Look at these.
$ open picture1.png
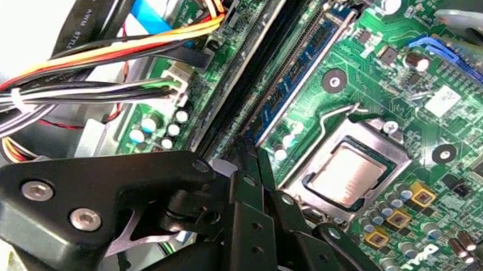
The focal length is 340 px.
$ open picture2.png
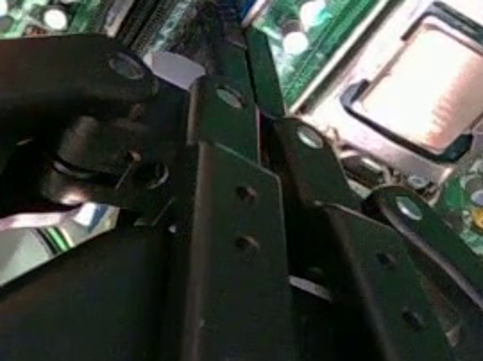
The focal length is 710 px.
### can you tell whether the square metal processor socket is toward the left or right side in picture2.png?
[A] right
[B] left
A

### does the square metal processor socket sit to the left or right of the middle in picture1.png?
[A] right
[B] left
A

